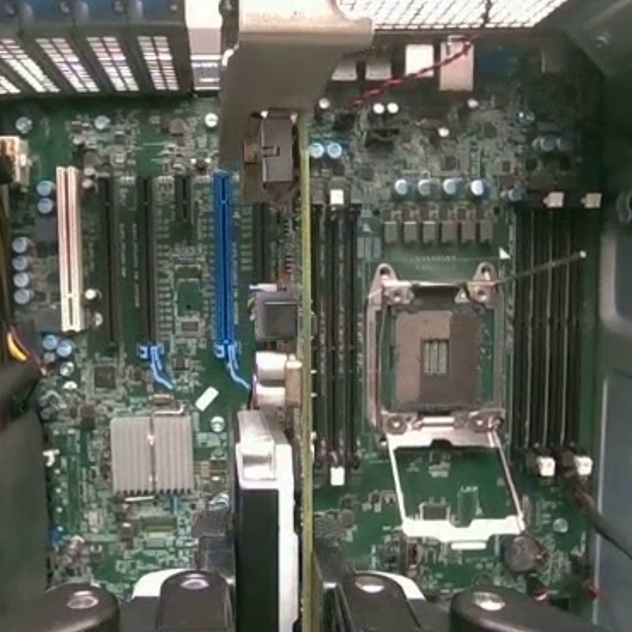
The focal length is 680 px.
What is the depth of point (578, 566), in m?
0.38
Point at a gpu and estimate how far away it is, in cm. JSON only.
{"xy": [267, 492], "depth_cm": 12.6}
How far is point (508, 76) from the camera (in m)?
0.36
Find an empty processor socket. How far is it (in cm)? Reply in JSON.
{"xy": [436, 357], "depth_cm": 37.2}
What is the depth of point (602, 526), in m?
0.35
